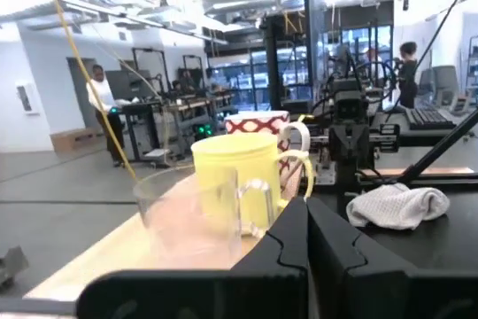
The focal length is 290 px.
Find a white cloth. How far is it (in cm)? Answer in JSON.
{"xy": [394, 206], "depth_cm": 56.0}
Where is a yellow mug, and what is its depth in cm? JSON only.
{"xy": [246, 151], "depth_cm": 25.2}
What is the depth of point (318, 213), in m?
0.089
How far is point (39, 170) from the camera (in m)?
4.618
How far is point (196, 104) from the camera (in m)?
5.138
